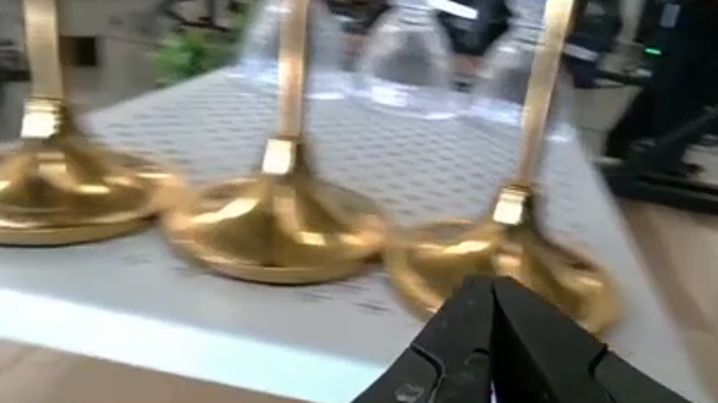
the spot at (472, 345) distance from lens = 74 mm
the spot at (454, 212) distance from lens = 191 mm
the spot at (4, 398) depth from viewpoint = 301 mm
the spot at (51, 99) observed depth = 171 mm
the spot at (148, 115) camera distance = 241 mm
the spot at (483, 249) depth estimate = 154 mm
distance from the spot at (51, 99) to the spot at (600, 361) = 162 mm
